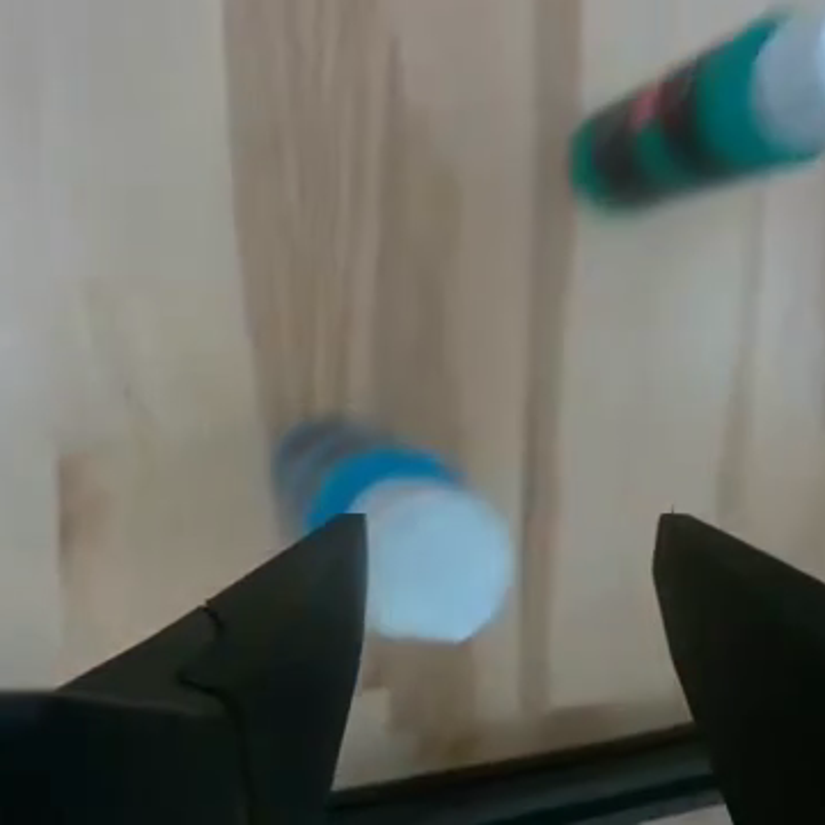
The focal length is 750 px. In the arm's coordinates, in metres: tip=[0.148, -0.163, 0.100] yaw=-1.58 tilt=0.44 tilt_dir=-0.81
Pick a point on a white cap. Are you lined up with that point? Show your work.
White cap: pixel (441, 548)
Where the gripper would land: (463, 516)
Error right in the image ≈ -0.005 m
Error up in the image ≈ -0.006 m
Image right, in the arm's axes = (cos(yaw), sin(yaw)) = (cos(-1.58), sin(-1.58)) = (-0.009, -1.000)
Image up, in the arm's axes = (-sin(yaw), cos(yaw)) = (1.000, -0.009)
Move = error right · image right + error up · image up = -0.005 · (-0.009, -1.000) + (-0.006) · (1.000, -0.009) = (-0.006, 0.005) m
Goal = tip + move = (0.148, -0.163) + (-0.006, 0.005) = (0.142, -0.158) m
Distance to move = √((-0.006)² + 0.005²) = 0.008 m
Lined up (within 0.02 m)? 0.008 < 0.02, so yes
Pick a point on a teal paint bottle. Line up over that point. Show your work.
Teal paint bottle: pixel (816, 76)
Where the gripper would land: (463, 516)
Error right in the image ≈ 0.072 m
Error up in the image ≈ 0.086 m
Image right, in the arm's axes = (cos(yaw), sin(yaw)) = (cos(-1.58), sin(-1.58)) = (-0.009, -1.000)
Image up, in the arm's axes = (-sin(yaw), cos(yaw)) = (1.000, -0.009)
Move = error right · image right + error up · image up = 0.072 · (-0.009, -1.000) + 0.086 · (1.000, -0.009) = (0.085, -0.073) m
Goal = tip + move = (0.148, -0.163) + (0.085, -0.073) = (0.233, -0.236) m
Distance to move = √(0.085² + (-0.073)²) = 0.112 m
Lined up before moving (within 0.02 m)? 0.112 ≥ 0.02, so no
